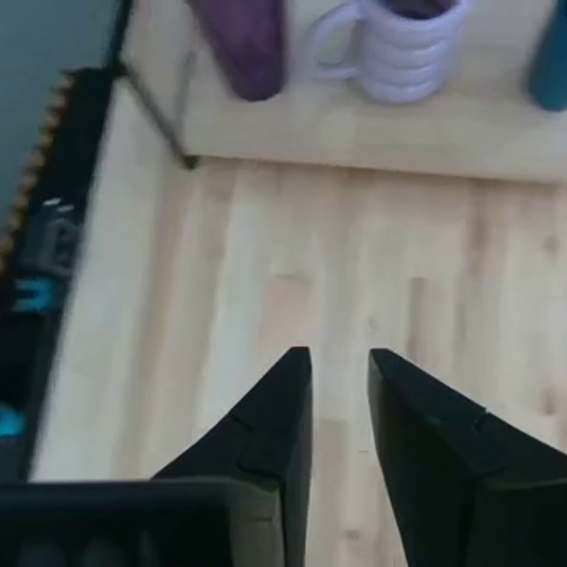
**Question:** the lilac mug seen at (x=408, y=49) less than 170 millimetres from the end effector fingertips
**Answer:** No

